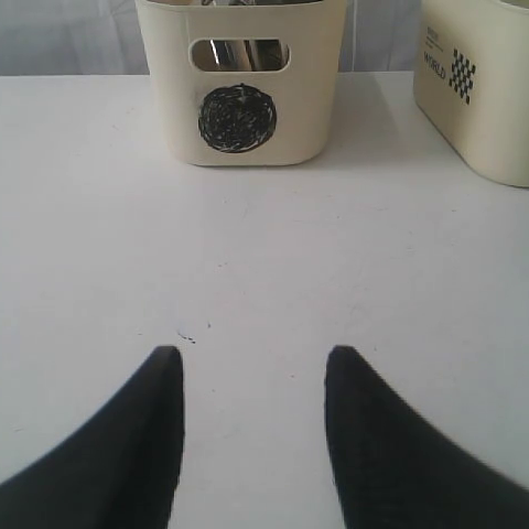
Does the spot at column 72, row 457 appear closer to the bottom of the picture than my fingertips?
yes
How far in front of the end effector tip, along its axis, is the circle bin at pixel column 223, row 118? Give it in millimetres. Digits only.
367
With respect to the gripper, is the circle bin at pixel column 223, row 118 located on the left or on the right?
left
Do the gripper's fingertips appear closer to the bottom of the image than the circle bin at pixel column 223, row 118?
yes
